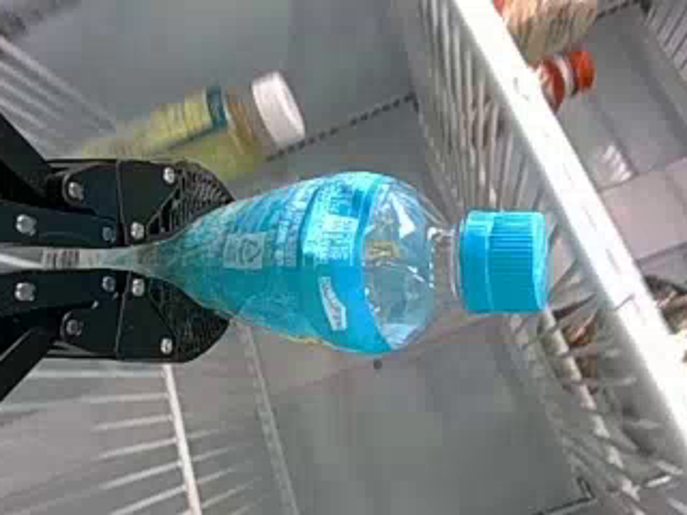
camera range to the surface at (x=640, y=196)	0.473 m
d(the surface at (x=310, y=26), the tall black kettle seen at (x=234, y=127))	not visible
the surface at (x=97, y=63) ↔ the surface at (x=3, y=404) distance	0.274 m
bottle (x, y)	(x=340, y=262)
